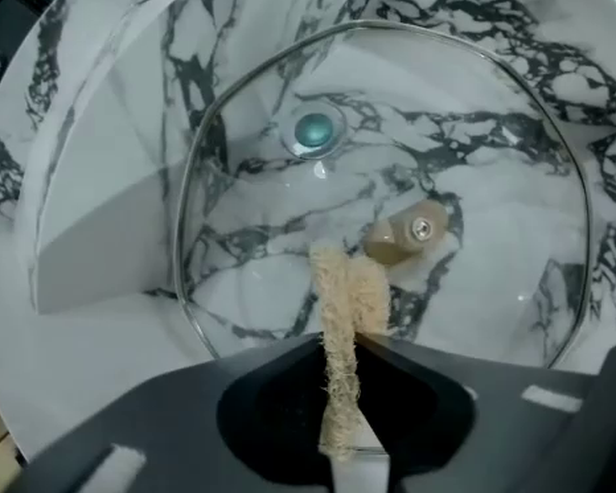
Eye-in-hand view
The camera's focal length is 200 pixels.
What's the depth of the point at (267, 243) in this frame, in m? about 0.169 m
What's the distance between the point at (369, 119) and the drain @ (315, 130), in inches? about 2.0 in
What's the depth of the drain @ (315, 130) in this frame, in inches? about 6.4 in
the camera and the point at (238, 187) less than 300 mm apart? yes
